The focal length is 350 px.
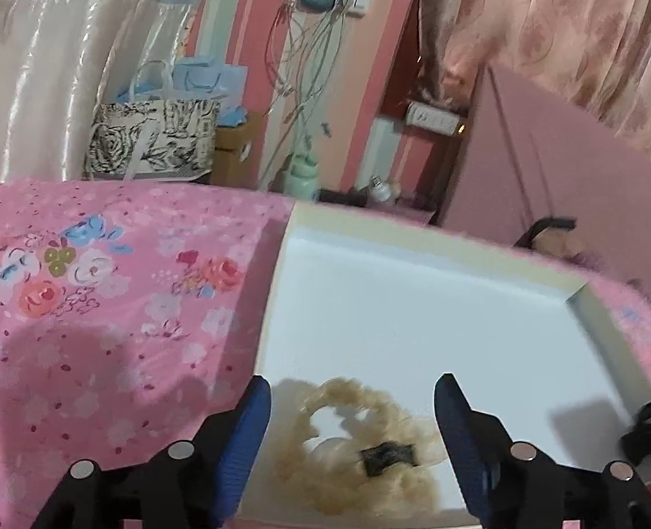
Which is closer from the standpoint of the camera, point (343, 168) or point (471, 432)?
point (471, 432)

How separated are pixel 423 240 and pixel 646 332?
0.364 m

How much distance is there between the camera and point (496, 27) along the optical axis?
728 millimetres

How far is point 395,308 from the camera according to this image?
0.254 meters

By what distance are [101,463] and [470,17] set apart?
1074mm

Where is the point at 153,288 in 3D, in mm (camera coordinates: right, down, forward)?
(-115, 14, 217)

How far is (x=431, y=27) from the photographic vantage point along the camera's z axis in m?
0.728

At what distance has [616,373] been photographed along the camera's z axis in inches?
9.03

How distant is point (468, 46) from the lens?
779 mm

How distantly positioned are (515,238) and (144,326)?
0.974 metres

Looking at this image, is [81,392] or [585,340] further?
[585,340]

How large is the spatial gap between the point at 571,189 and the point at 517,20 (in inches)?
21.19

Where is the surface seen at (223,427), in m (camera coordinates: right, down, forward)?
(-0.028, 0.042, 0.084)

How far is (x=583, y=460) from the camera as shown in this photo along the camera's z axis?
0.533 feet

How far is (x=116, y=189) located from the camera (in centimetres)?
30.8

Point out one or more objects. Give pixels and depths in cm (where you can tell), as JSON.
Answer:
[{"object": "cream scrunchie", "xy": [367, 452]}, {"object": "white tray", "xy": [604, 325], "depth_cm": 26.6}, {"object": "pink floral bedspread", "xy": [63, 331], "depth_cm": 16.7}]

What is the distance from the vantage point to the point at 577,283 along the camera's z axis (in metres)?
0.313
